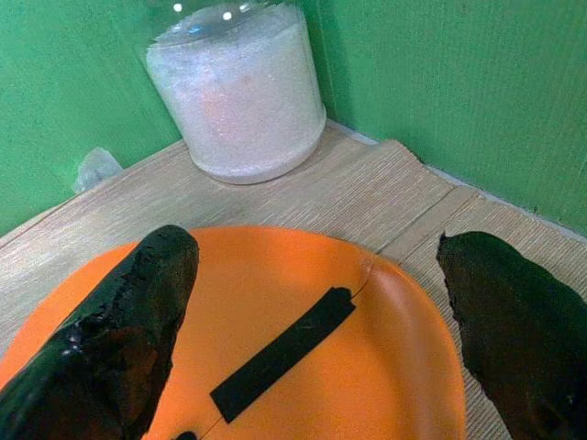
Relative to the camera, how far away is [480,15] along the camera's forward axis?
0.518 ft

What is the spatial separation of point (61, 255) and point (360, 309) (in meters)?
0.220

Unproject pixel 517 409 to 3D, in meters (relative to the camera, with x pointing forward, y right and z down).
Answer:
(0.070, 0.042, 0.037)

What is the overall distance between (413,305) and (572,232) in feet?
0.319

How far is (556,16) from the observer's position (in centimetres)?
13.7

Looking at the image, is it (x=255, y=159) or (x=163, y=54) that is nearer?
(x=163, y=54)

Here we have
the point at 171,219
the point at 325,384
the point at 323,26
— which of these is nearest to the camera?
the point at 325,384

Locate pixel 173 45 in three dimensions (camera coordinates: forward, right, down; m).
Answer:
(0.204, -0.066, -0.094)

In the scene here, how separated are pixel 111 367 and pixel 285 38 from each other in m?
0.215

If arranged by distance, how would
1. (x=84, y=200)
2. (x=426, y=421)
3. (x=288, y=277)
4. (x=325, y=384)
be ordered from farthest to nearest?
(x=84, y=200), (x=288, y=277), (x=325, y=384), (x=426, y=421)

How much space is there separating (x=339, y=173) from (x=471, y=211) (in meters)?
0.085

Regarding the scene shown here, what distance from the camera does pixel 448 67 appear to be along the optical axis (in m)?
0.184

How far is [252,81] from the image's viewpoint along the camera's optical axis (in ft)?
0.729

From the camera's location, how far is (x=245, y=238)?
0.230 m

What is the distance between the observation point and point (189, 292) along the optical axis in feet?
0.302

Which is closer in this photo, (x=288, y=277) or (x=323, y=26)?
(x=288, y=277)

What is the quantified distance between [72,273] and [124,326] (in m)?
0.203

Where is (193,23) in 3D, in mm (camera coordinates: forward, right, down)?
(201, -55, -104)

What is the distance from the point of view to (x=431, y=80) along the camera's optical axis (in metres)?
0.197

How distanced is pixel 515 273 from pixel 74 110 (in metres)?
0.309

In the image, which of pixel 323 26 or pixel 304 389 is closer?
pixel 304 389

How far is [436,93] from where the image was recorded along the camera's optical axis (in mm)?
199

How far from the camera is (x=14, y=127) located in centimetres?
27.0
